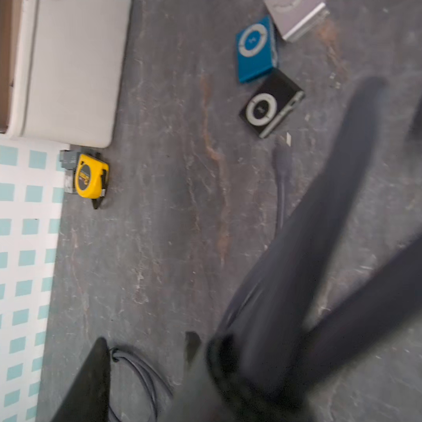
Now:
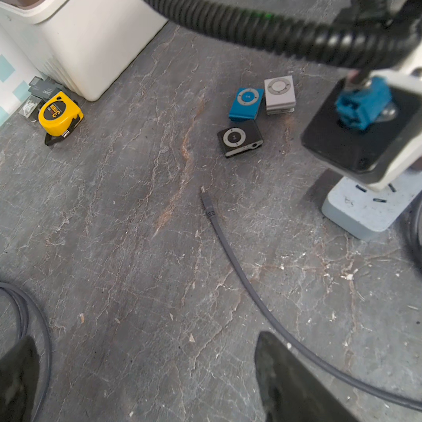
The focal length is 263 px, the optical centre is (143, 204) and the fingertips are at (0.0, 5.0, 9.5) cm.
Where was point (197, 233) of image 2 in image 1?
[266, 248]
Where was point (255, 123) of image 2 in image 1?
[279, 70]
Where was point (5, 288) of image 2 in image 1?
[124, 357]
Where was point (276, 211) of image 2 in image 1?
[363, 180]
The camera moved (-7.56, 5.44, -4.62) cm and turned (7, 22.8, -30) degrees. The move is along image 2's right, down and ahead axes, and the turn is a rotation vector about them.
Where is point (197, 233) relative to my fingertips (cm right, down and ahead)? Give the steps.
Same point in image 1: (266, 248)
Lens distortion: small
Corrected for the turn = (266, 248) rotated by (-7, -22.8, 30) degrees = (116, 304)
Shift in x = 116 - 197 = -81 px
Pixels from centre = 116 - 143 = -27 px
Depth = (focal length × move right - pixels from centre × move ahead) / shift = (263 × (-7.56) - (-27) × (-4.62)) / (-81) = (-1988.28 - 124.74) / (-81) = -2113.02 / (-81) = 26.1 cm
Right of the camera ≈ 5.4 cm
Down from the camera ≈ 2.7 cm
Offset = (right, down, depth) - fingertips = (5.4, 2.7, 26.1) - (0.0, 5.0, 9.5) = (5.4, -2.3, 16.6) cm
Between the fingers? no
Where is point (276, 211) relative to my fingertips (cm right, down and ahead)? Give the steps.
Same point in image 1: (363, 180)
Lens distortion: small
Corrected for the turn = (363, 180) rotated by (-7, -22.8, 30) degrees = (209, 282)
Shift in y = 282 - 211 = 71 px
Pixels from centre = 282 - 204 = 78 px
Depth = (focal length × move down - pixels from centre × move ahead) / shift = (263 × 5.44 - 78 × (-4.62)) / 71 = (1430.72 - (-360.36)) / 71 = 1791.08 / 71 = 25.2 cm
Right of the camera = (x - centre x) × depth / focal length = (276 - 143) × 25.2 / 263 = 12.7 cm
Down from the camera = (y - centre y) × depth / focal length = (211 - 204) × 25.2 / 263 = 0.7 cm
Offset = (right, down, depth) - fingertips = (12.7, 0.7, 25.2) - (0.0, 5.0, 9.5) = (12.7, -4.3, 15.7) cm
Between the fingers? no
